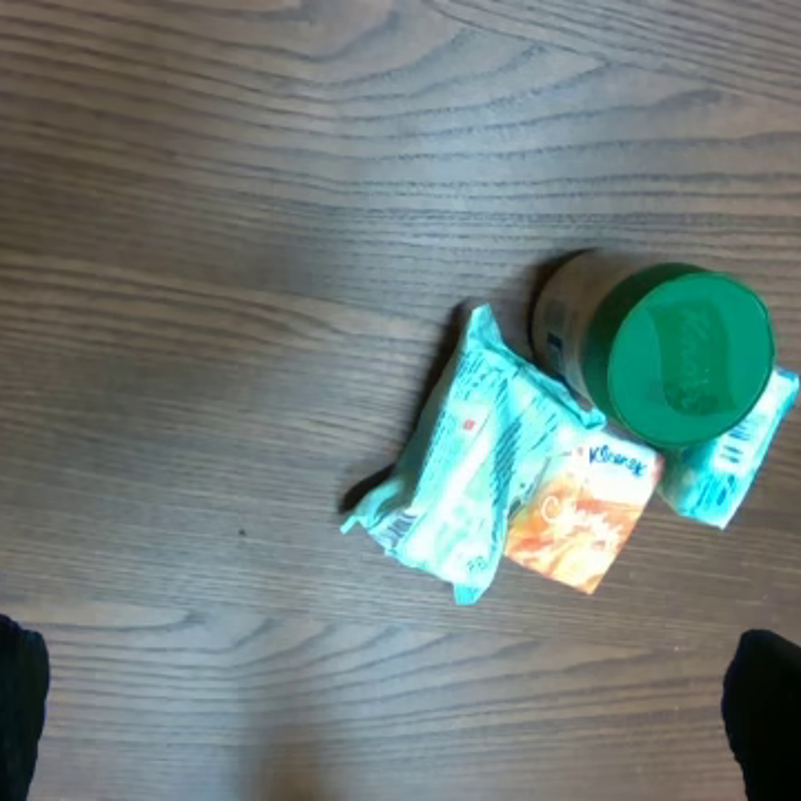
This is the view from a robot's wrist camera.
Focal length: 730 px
Judging by the image, how wide do you think the jar @ column 681, row 345 is? Answer in a sentence.
Width-wise, the jar @ column 681, row 345 comes in at 60 mm.
length the jar @ column 681, row 345 please
Answer in a sentence.
The longest measurement of the jar @ column 681, row 345 is around 97 mm.
